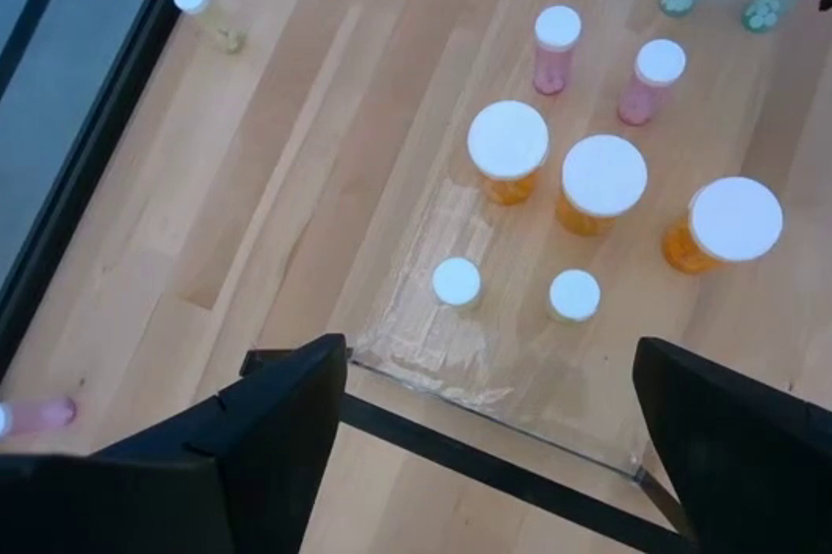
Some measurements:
I want to know the distance between the gripper fingertips and the stray bottle near (508, 132). Answer: about 20.6 cm
Where does the small pink bottle near (661, 60) sit laterally compared with the fingertips? Answer: right: 11.3 cm
Would you say the end effector should go up or down, in its camera view, to point directly at the small pink bottle near (661, 60)? Answer: up
What forward distance along the approach axis separates the fingertips from the small pink bottle near (661, 60)? Answer: about 21.6 cm
